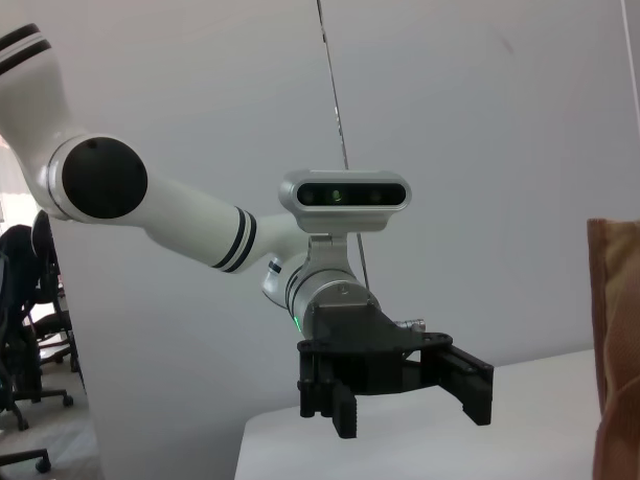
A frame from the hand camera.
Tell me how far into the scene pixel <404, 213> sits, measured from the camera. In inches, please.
33.5 in.

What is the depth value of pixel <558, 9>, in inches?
Somewhere near 33.1 in.

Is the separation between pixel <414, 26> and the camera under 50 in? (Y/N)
Y

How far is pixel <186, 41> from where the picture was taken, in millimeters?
Pixel <186, 41> sits about 808 mm away.

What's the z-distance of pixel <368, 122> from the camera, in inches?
Somewhere near 32.9 in.

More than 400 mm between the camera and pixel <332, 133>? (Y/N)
Y

